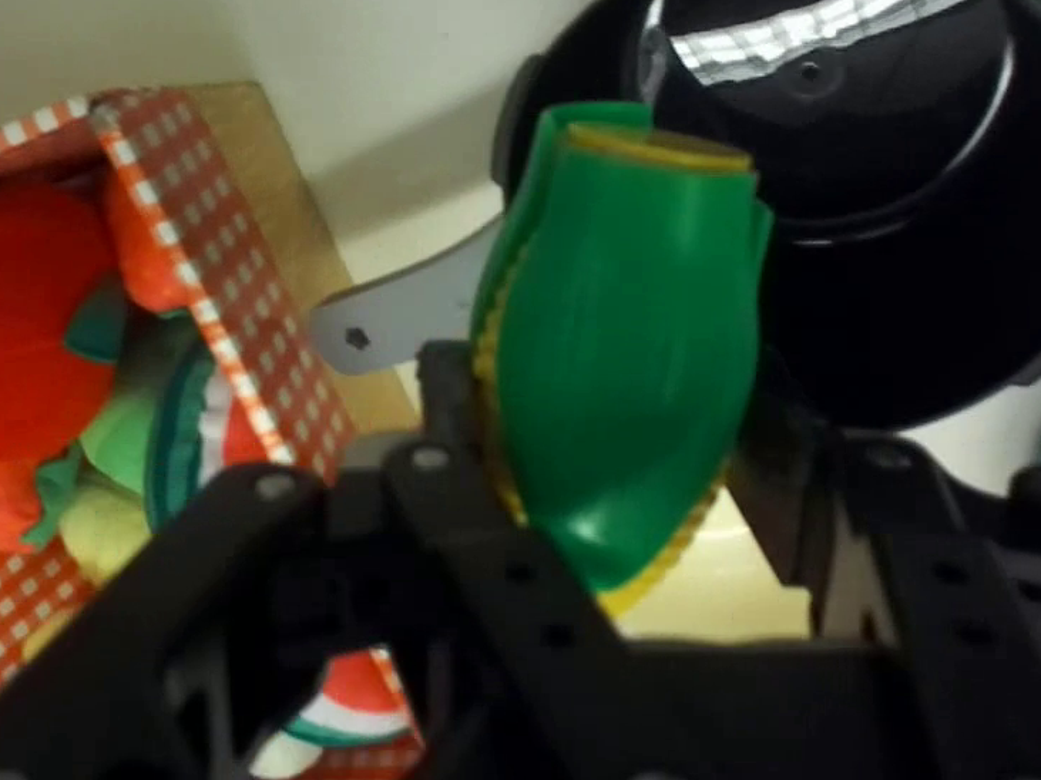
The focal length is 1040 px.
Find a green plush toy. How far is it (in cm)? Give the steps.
Pixel: (633, 329)
Edge pixels: (473, 311), (747, 397)
Span in the image = √((747 - 473)² + (397 - 311)²) = 287 px
True span ≈ 3.8 cm
Distance = focal length · true span / span in the image = 1040 · 3.8 / 287 = 13.8 cm
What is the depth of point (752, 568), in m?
0.344
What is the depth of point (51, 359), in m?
0.271
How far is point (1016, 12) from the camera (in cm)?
24.1
